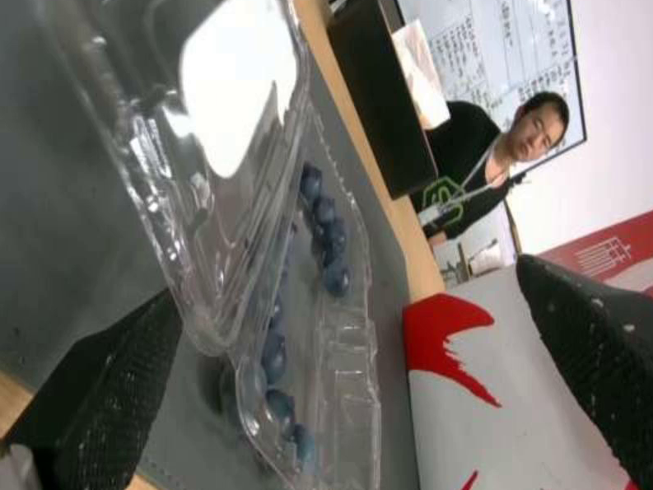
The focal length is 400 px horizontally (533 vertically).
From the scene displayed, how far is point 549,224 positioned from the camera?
10.110 feet

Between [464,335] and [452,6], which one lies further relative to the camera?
[452,6]

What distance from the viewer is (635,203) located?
9.714 feet

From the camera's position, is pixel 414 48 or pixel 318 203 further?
pixel 414 48

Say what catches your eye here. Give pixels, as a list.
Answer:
- lid (225, 96)

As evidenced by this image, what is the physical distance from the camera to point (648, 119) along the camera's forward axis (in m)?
2.706

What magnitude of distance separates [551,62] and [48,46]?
117.29 inches

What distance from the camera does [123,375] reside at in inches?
3.29

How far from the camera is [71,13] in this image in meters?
0.143

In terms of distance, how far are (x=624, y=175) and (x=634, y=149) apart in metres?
0.145

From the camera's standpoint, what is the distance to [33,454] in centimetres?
6.4

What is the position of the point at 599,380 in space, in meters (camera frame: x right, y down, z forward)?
(0.059, 0.022, 0.089)

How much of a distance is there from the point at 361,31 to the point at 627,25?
8.948ft

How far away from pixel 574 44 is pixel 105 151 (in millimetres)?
3006

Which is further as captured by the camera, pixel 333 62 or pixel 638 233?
pixel 333 62

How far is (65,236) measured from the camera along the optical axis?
4.79 inches

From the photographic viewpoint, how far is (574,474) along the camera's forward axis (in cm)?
29.6

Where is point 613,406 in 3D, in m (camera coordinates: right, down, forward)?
(0.060, 0.025, 0.085)
